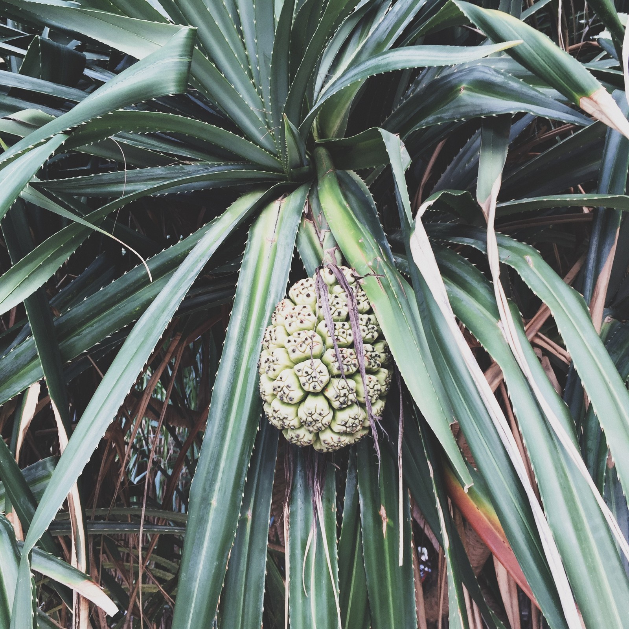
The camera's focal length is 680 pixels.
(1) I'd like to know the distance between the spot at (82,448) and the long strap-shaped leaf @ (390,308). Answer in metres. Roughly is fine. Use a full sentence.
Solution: The vector from the spot at (82,448) to the long strap-shaped leaf @ (390,308) has a length of 0.37 m.
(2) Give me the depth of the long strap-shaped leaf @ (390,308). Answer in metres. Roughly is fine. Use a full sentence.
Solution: The range from the camera to the long strap-shaped leaf @ (390,308) is 0.74 m.
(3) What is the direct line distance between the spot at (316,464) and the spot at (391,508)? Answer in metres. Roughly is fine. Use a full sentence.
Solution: In the real scene, the spot at (316,464) and the spot at (391,508) are separated by 0.10 m, point to point.
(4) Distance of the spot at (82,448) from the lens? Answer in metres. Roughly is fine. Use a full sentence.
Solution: The spot at (82,448) lies at roughly 0.74 m from the camera.
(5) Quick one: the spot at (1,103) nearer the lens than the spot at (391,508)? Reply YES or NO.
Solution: NO
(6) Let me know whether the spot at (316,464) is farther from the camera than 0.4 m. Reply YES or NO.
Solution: YES
